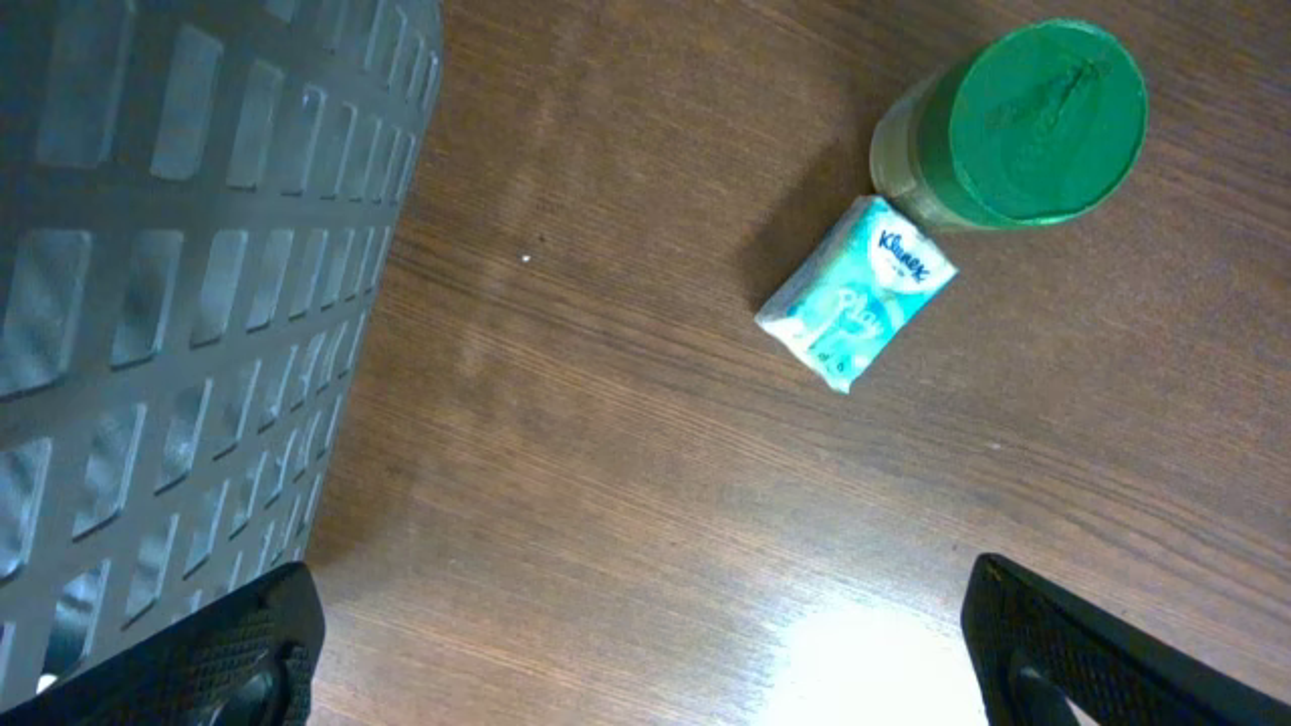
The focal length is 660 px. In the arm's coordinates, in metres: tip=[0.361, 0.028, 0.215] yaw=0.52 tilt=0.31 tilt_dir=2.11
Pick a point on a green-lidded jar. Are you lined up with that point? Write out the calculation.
Green-lidded jar: at (1005, 144)
Where the gripper would land: (647, 364)
Error right in the image ≈ 0.119 m
Error up in the image ≈ 0.089 m
Image right, in the arm's axes = (cos(yaw), sin(yaw)) = (cos(0.52), sin(0.52)) = (0.868, 0.497)
Image up, in the arm's axes = (-sin(yaw), cos(yaw)) = (-0.497, 0.868)
Move = error right × image right + error up × image up = 0.119 × (0.868, 0.497) + 0.089 × (-0.497, 0.868) = (0.059, 0.136) m
Goal = tip + move = (0.361, 0.028) + (0.059, 0.136) = (0.420, 0.164) m
Distance to move = √(0.059² + 0.136²) = 0.148 m
Lined up (within 0.02 m)? 0.148 ≥ 0.02, so no
